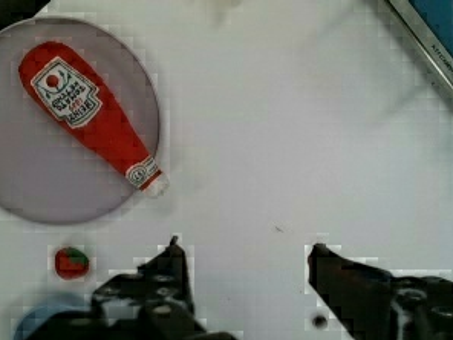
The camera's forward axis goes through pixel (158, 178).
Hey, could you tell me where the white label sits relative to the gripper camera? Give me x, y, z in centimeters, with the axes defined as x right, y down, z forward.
(-7.8, -7.6, 52.8)
